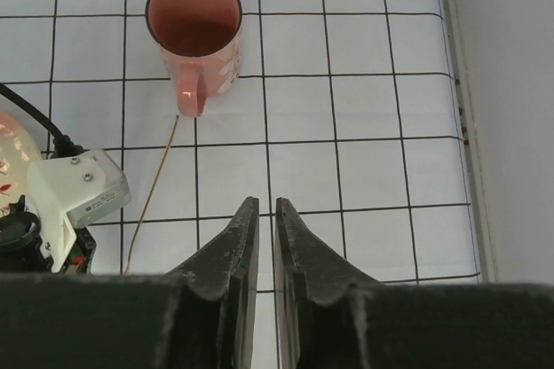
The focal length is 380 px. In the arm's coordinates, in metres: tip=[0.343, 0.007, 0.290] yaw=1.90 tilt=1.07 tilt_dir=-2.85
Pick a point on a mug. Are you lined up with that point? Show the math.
Mug: at (193, 7)
Going straight down, the gripper lands at: (249, 219)
Gap right in the image ≈ -0.060 m
Gap up in the image ≈ 0.211 m
Image right, in the arm's axes = (cos(yaw), sin(yaw)) = (cos(1.90), sin(1.90)) = (-0.323, 0.946)
Image up, in the arm's axes = (-sin(yaw), cos(yaw)) = (-0.946, -0.323)
Move = gap right × image right + gap up × image up = -0.060 × (-0.323, 0.946) + 0.211 × (-0.946, -0.323) = (-0.180, -0.125) m
New position = tip + move = (0.343, 0.007) + (-0.180, -0.125) = (0.163, -0.118) m
Distance to move = √((-0.180)² + (-0.125)²) = 0.219 m
Lined up (within 0.02 m)? 0.219 ≥ 0.02, so no
